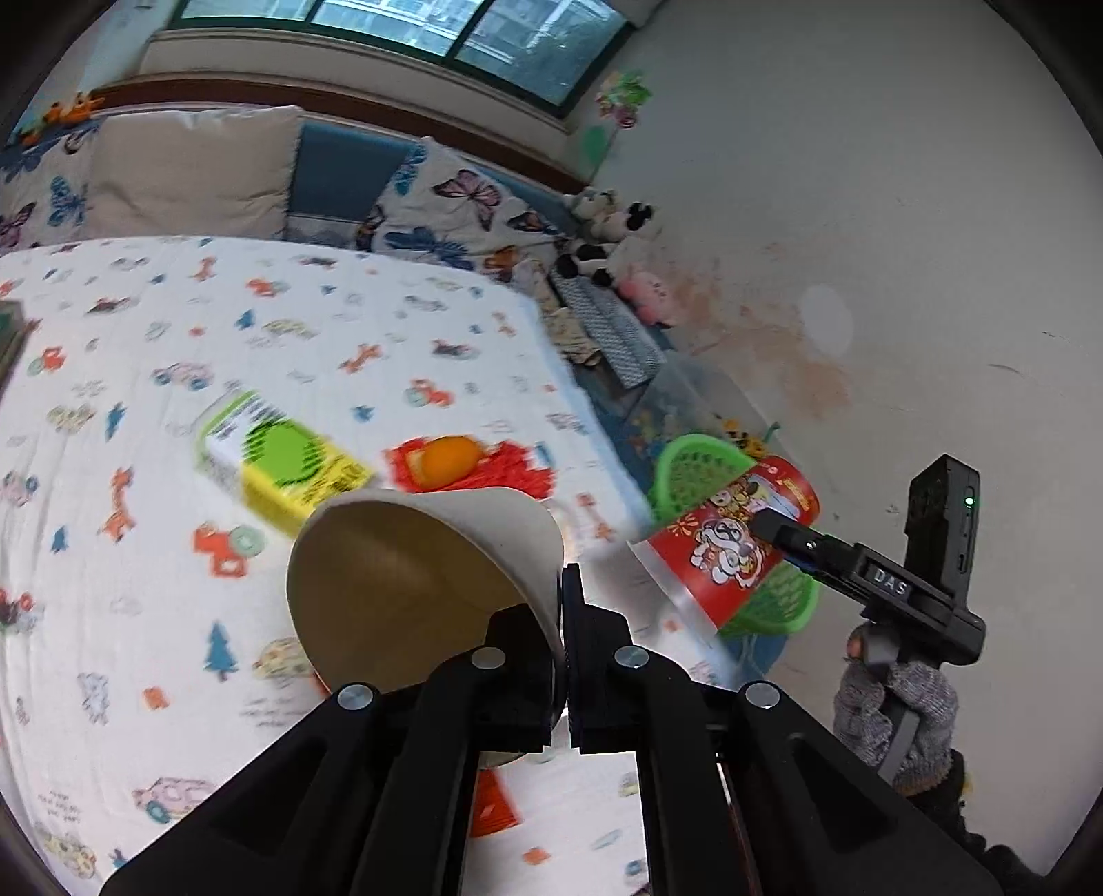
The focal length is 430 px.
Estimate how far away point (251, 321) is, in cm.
29.5
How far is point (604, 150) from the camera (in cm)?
130.6
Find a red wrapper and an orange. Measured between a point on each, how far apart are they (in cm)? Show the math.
Red wrapper: pixel (511, 469), depth ≈ 27.8 cm
Orange: pixel (449, 460), depth ≈ 26.0 cm
Difference in the image plane ≈ 3.8 cm
Depth difference = 27.8 - 26.0 = 1.8 cm
Straight-line distance = sqrt(difference in the image plane^2 + depth difference^2) = sqrt(3.8^2 + 1.8^2) = 4.2 cm
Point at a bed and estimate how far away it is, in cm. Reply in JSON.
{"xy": [331, 331], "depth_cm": 34.5}
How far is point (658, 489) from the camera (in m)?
0.418
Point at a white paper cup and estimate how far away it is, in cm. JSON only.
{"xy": [414, 586], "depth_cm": 13.9}
